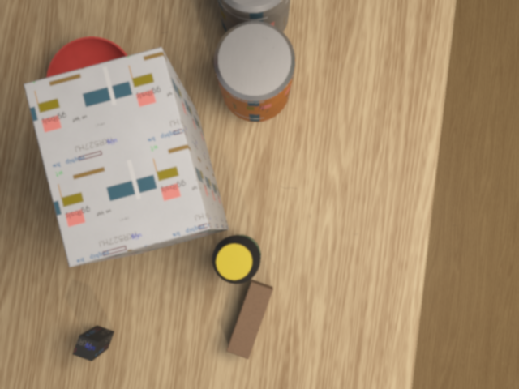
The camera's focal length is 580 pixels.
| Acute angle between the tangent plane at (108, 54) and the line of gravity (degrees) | 36° |
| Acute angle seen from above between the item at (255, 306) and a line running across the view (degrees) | 70° |
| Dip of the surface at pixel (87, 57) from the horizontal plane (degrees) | 51° |
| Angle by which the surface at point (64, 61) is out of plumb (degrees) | 29° |
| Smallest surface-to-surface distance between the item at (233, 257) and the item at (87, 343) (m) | 0.13 metres |
